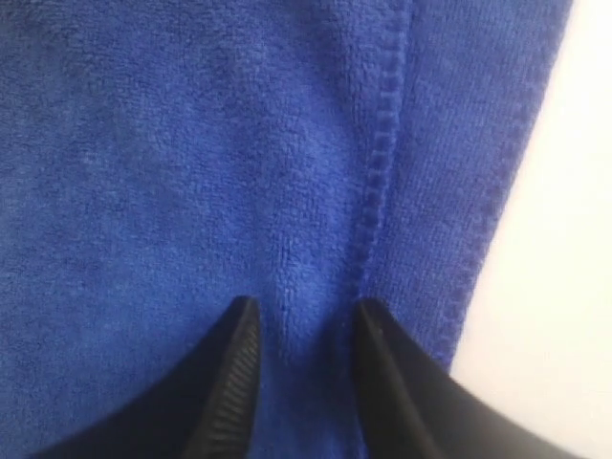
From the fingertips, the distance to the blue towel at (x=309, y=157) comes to 4.5 cm.
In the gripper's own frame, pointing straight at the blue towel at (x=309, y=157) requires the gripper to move up.
